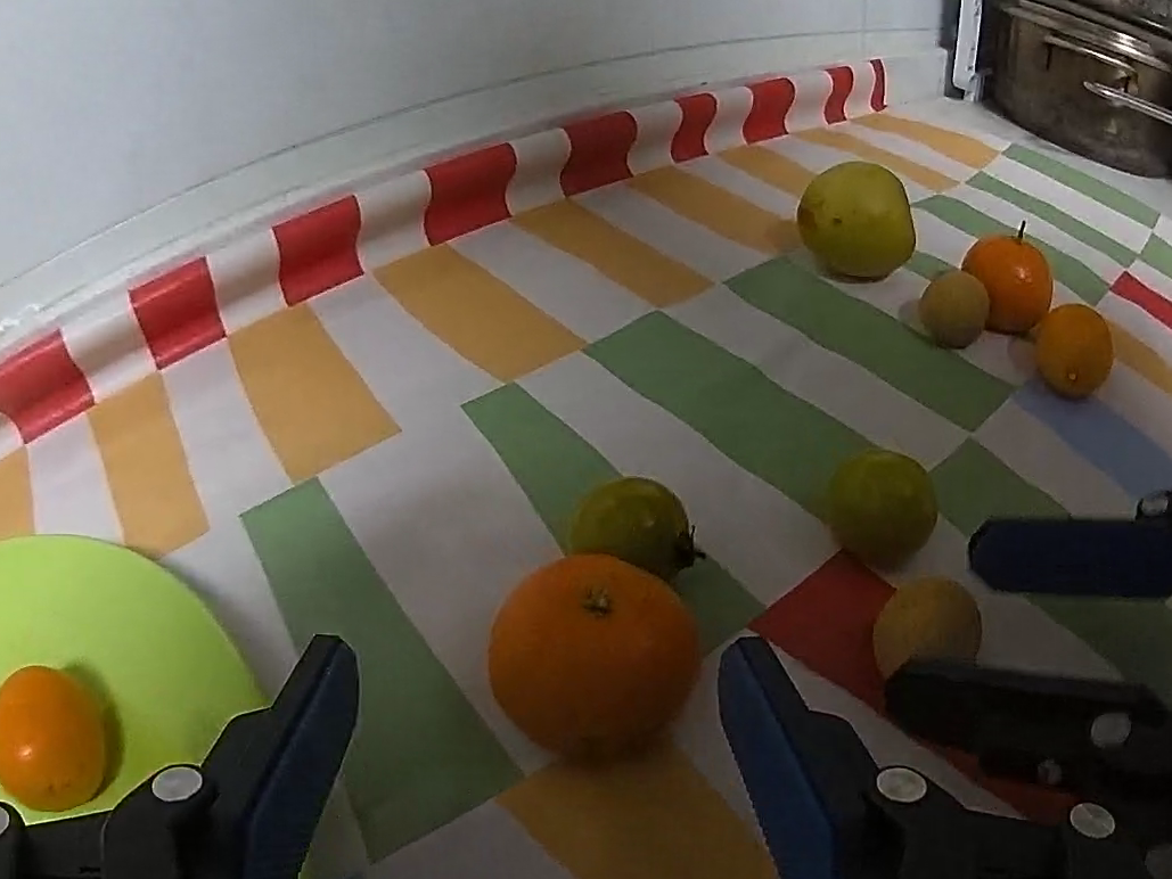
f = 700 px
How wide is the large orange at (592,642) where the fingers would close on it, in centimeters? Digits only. 4
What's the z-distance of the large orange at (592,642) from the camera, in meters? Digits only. 0.12
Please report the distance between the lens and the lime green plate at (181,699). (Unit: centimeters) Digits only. 14
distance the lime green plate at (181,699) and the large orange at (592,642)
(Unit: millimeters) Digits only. 95
